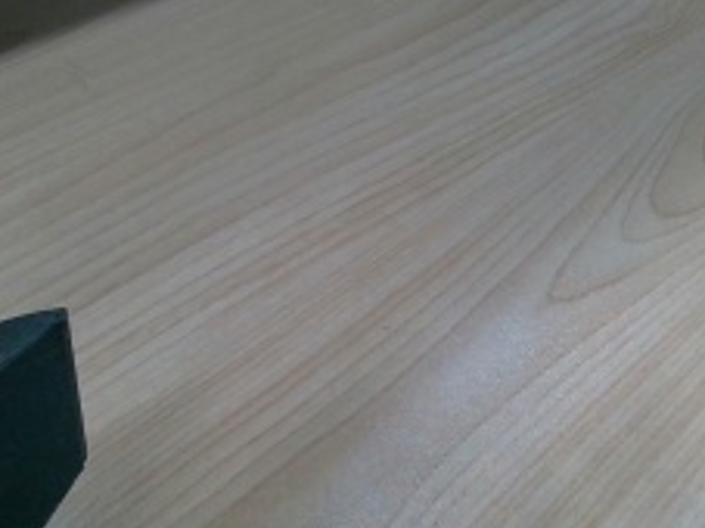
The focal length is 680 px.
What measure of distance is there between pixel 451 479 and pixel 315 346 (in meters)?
0.044

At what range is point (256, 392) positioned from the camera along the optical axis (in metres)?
0.148

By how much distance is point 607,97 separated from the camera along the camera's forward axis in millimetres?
240

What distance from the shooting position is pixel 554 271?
6.96 inches

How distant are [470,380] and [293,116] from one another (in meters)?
0.119

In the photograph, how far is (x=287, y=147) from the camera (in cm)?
21.6

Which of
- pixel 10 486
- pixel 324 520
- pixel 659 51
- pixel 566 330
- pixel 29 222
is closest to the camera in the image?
pixel 10 486

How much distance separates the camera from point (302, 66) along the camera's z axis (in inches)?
10.07

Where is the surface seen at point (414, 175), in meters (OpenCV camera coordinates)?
(0.019, -0.026, 0.206)

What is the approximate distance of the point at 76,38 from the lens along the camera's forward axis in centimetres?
27.2

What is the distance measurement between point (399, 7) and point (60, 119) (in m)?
0.148

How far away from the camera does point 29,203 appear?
195 millimetres

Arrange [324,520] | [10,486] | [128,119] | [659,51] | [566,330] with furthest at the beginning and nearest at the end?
1. [659,51]
2. [128,119]
3. [566,330]
4. [324,520]
5. [10,486]

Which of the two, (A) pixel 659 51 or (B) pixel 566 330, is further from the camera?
(A) pixel 659 51

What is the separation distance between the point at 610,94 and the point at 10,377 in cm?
22.3

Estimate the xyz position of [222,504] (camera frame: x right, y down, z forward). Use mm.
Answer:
(-25, 47, 129)

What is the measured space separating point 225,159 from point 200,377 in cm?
8.4

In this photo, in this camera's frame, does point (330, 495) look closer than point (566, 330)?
Yes

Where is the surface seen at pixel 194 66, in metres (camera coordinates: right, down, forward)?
(-0.060, -0.074, 0.255)

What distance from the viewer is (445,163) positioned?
0.693 feet

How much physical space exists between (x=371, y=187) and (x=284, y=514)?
0.104m

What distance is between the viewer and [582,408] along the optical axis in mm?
146
